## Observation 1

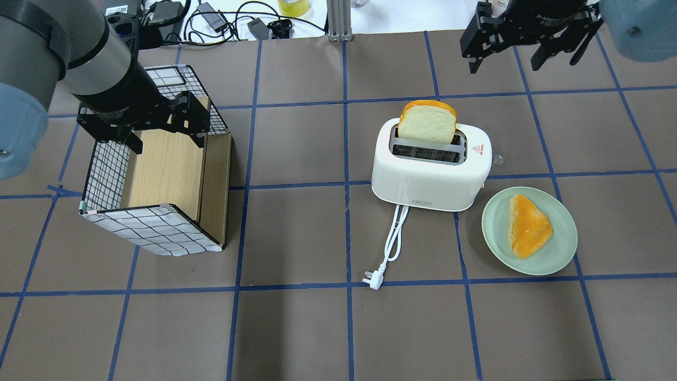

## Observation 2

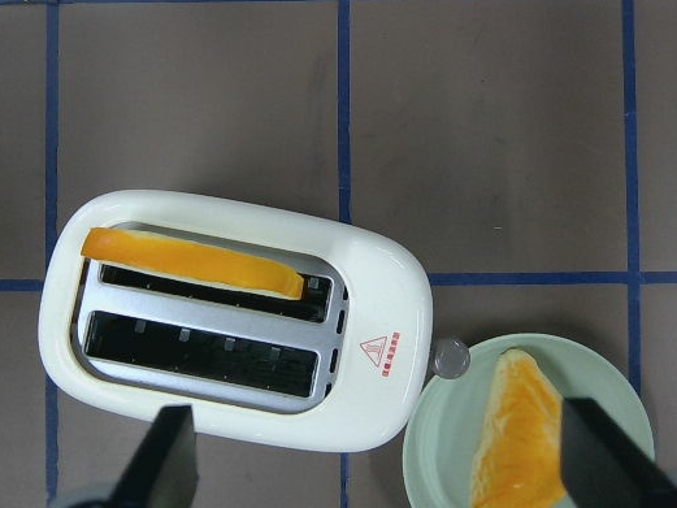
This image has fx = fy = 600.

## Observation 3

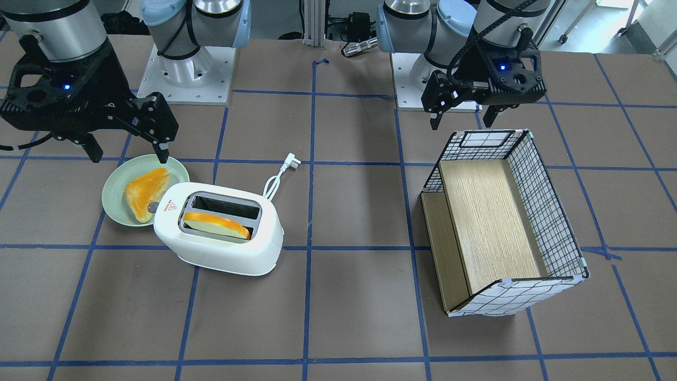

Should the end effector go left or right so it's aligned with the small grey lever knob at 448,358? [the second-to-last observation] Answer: right
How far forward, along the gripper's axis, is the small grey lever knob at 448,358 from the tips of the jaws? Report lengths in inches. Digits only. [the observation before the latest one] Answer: 7.4
